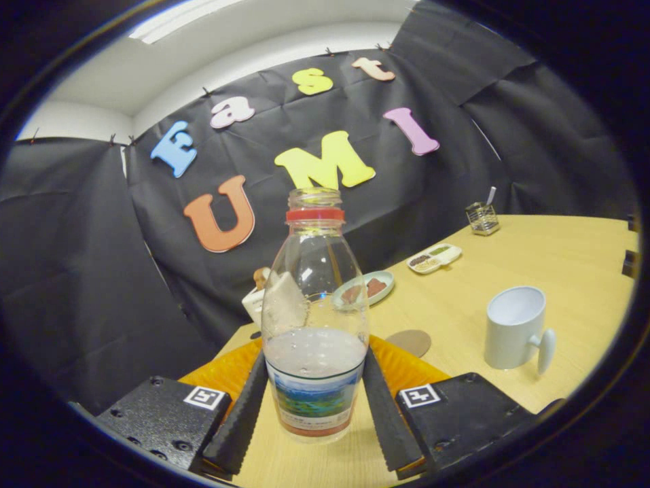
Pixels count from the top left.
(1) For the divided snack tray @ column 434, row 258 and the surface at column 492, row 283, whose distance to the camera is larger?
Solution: The divided snack tray @ column 434, row 258.
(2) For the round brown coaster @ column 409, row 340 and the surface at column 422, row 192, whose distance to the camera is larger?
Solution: The surface at column 422, row 192.
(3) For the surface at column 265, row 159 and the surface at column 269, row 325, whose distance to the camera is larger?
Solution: The surface at column 265, row 159.
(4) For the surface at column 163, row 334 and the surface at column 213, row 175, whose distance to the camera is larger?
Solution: The surface at column 213, row 175.
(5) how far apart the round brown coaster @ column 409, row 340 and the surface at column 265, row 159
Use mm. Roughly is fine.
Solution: 903 mm.
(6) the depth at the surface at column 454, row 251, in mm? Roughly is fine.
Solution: 604 mm.
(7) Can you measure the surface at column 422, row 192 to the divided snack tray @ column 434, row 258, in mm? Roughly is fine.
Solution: 380 mm.
